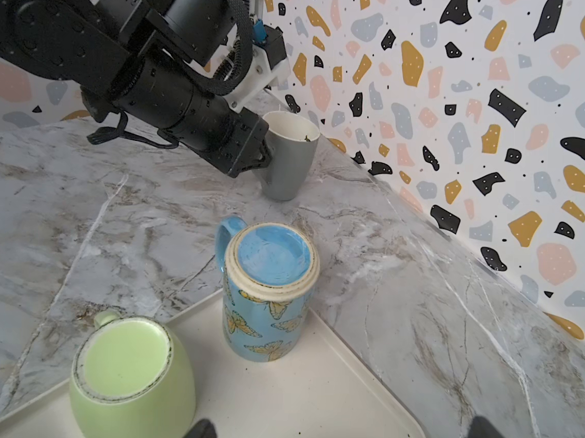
> The blue butterfly mug at <268, 301> and the cream tray at <337, 360>: which one is farther from the gripper's fingertips?
cream tray
> As pictured, are the gripper fingers to the right or the left of the pale green mug at <132, 392>?
right
> If the pale green mug at <132, 392> stays put, does the cream tray at <337, 360> need a nudge closer to the camera or farther from the camera to meet it?
closer
> Tell me whether the blue butterfly mug at <268, 301> needs to go down or up in the image to reach the pale green mug at <132, 392>.
down
